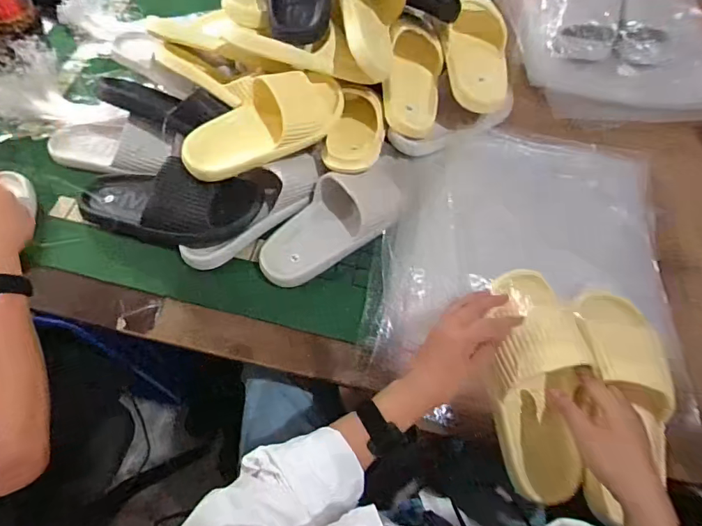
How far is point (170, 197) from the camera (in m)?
0.634
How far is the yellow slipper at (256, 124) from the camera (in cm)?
64.7
